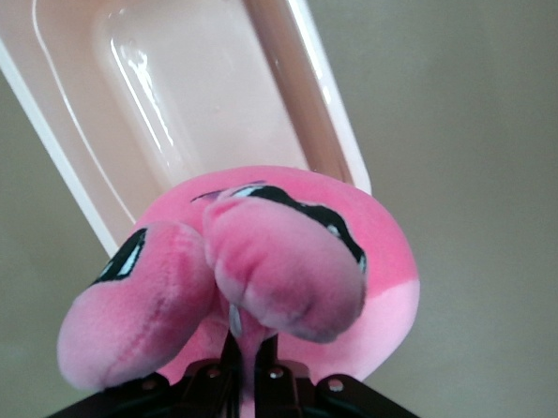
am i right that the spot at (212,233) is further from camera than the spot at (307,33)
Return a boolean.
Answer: false
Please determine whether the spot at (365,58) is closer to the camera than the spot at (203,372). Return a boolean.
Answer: false
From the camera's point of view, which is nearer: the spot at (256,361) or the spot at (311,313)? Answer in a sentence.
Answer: Of the two, the spot at (256,361) and the spot at (311,313), the one nearest the camera is the spot at (311,313).
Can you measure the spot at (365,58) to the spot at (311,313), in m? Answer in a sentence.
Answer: The spot at (365,58) and the spot at (311,313) are 0.367 m apart.
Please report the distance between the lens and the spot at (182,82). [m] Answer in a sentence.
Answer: From the lens, the spot at (182,82) is about 0.413 m away.
